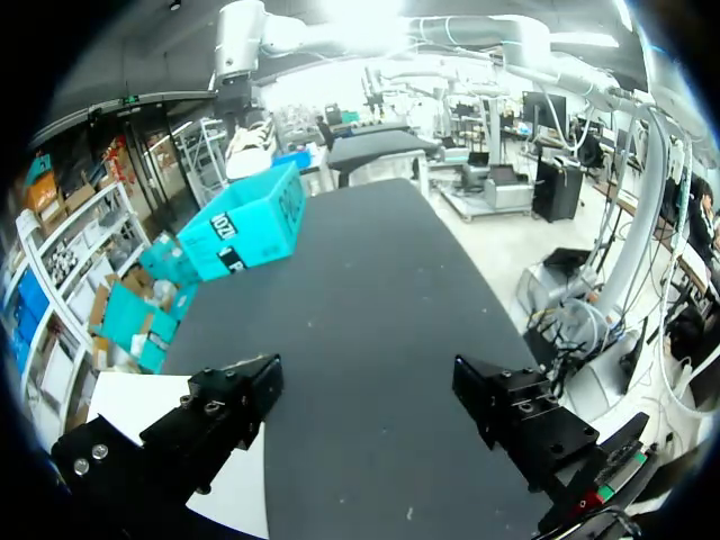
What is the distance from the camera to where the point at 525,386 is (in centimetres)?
6.3

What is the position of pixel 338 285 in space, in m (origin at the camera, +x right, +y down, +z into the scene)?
(-0.054, 0.016, 0.446)

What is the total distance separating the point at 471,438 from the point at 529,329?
952mm

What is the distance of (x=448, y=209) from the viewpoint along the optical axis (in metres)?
2.079

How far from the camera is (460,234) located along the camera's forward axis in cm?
174.4

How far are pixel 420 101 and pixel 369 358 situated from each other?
5331mm

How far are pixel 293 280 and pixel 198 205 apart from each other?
154.55 inches

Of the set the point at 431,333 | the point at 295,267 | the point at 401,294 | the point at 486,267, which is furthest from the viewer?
the point at 486,267

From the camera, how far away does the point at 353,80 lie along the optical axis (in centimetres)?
377.3

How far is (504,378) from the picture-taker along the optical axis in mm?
71

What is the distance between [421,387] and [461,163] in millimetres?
3176

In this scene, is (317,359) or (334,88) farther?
(334,88)

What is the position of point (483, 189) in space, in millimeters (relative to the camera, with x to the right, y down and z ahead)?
(1178, -881, 2097)

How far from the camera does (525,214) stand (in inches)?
71.96

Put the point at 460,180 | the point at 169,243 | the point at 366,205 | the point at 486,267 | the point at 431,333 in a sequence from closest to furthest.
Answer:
the point at 431,333 → the point at 366,205 → the point at 486,267 → the point at 169,243 → the point at 460,180

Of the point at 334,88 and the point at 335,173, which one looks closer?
the point at 335,173

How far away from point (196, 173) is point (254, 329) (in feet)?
12.964

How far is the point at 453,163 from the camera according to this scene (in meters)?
2.757

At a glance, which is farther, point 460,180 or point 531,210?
point 460,180

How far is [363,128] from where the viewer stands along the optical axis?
2.745 meters

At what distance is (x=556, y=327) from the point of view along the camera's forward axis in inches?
30.78

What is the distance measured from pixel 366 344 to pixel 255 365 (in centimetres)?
26.0

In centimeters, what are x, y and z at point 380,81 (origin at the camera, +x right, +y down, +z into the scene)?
(9.0, -126.8, 116.3)
